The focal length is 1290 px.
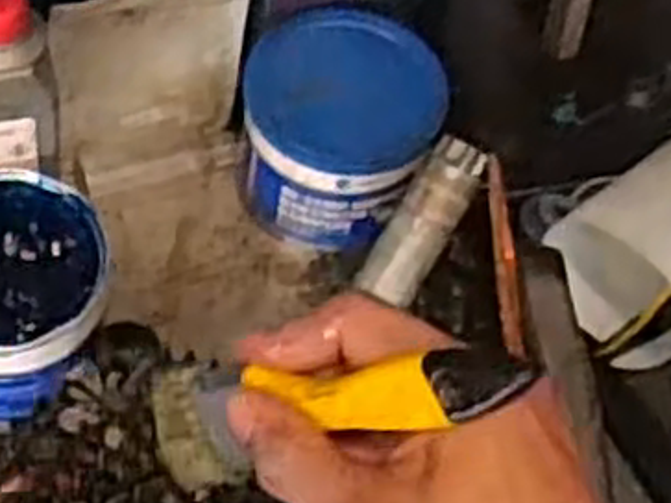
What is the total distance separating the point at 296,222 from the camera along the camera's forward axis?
27.95 inches

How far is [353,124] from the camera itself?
0.668m

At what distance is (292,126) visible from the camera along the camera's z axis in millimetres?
667

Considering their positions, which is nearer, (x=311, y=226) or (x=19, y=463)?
(x=19, y=463)

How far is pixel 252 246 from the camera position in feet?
2.383

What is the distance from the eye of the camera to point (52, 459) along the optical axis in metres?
0.440

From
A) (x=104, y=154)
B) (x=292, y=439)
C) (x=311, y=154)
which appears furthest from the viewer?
(x=104, y=154)

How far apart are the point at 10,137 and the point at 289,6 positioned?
0.586ft

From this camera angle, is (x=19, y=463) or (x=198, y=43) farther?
(x=198, y=43)

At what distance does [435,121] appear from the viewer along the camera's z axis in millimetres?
672

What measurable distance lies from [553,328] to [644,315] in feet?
0.210

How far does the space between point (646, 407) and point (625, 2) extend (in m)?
0.215

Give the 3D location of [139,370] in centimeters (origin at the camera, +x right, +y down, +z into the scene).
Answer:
(-7.2, 4.4, 47.3)

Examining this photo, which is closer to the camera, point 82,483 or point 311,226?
point 82,483

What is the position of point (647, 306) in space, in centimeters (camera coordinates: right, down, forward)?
(14.9, 2.6, 66.3)

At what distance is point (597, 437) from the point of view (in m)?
0.608

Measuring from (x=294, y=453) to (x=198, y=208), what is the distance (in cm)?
35.4

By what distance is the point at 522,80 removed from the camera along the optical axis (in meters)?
0.726

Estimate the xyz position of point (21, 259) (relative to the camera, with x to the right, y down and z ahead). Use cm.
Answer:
(-16.3, 0.5, 65.8)

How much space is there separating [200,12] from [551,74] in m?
0.198

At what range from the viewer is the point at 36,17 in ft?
1.925

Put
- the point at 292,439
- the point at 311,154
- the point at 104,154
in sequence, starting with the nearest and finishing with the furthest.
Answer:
the point at 292,439 → the point at 311,154 → the point at 104,154

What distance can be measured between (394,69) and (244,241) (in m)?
0.130
